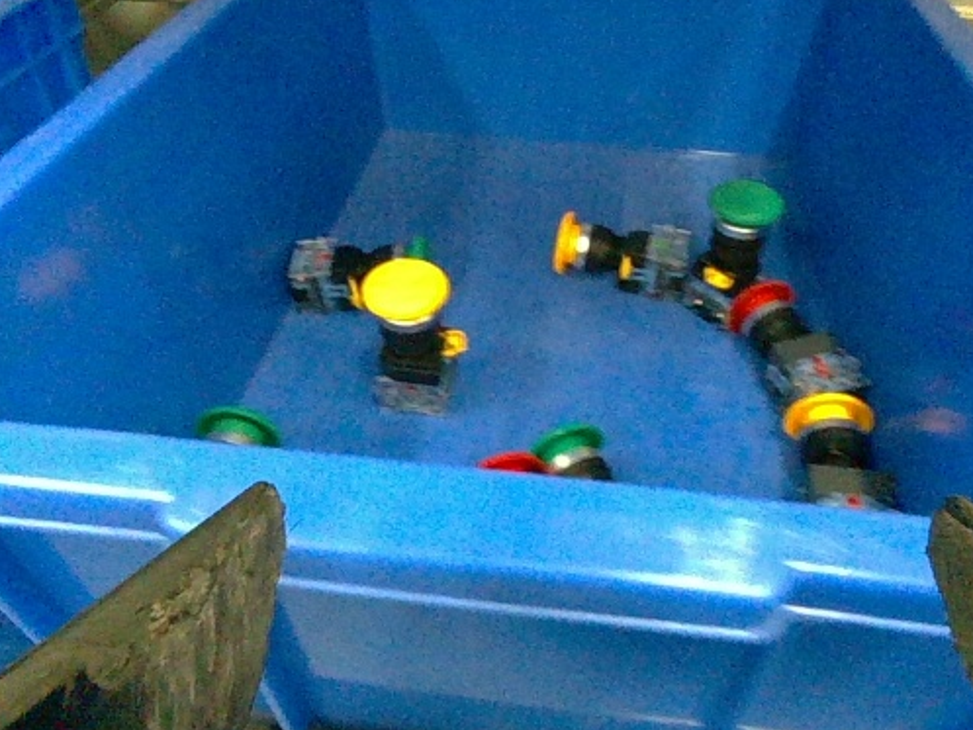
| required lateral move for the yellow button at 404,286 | left |
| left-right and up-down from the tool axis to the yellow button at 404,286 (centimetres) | 6.4 left and 8.8 down |
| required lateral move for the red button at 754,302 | right |
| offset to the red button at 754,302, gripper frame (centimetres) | 11.3 right, 12.0 down and 29.3 forward |
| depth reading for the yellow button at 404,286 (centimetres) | 35.9 |
